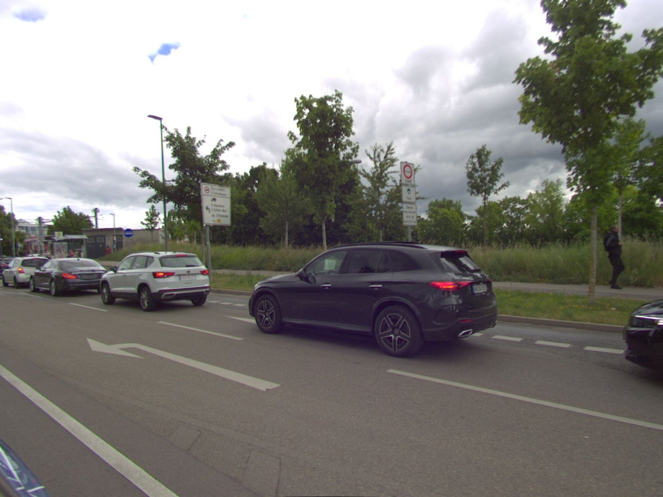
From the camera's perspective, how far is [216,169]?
68.0 feet

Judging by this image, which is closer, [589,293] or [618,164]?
[618,164]

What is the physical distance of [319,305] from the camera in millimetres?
6958

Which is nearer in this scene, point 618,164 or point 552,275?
point 618,164

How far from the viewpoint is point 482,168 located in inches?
722

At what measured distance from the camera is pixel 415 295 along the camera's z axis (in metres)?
5.72

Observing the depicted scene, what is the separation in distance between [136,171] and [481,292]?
17.3 metres

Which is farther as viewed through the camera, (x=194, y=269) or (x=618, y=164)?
(x=194, y=269)

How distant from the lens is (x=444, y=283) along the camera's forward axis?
561 cm

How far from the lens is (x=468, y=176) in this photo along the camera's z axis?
18458 millimetres

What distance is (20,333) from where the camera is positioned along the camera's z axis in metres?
8.44

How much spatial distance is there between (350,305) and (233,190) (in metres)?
15.5

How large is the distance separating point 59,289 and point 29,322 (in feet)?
18.8

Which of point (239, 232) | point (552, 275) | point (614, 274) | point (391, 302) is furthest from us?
point (239, 232)

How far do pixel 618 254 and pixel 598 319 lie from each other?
5685 millimetres

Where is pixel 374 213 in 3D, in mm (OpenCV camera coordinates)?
(2571, -2011, 24697)

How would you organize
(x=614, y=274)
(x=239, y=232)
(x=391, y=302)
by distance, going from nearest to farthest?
(x=391, y=302) < (x=614, y=274) < (x=239, y=232)

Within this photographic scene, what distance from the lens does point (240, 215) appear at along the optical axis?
19.8m

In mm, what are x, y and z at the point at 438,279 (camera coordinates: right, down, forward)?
(1464, 415, 5686)

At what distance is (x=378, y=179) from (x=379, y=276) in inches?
671

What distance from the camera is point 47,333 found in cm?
847

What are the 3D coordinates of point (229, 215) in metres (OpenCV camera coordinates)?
(-4.74, -1.50, 19.15)

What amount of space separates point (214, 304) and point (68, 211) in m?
55.1
